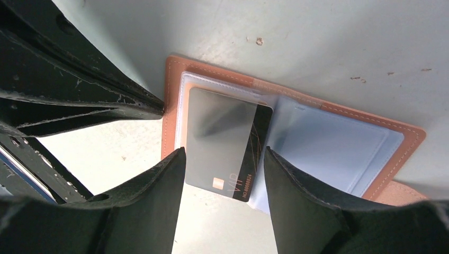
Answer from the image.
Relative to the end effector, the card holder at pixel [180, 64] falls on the left.
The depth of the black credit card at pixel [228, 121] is 151 millimeters.
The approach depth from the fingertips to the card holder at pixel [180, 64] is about 44 millimeters.
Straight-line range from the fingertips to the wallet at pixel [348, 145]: 80 millimeters.
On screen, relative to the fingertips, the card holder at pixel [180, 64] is higher.
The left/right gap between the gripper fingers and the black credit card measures 3 millimeters right.
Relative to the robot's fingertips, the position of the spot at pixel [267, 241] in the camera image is lower.
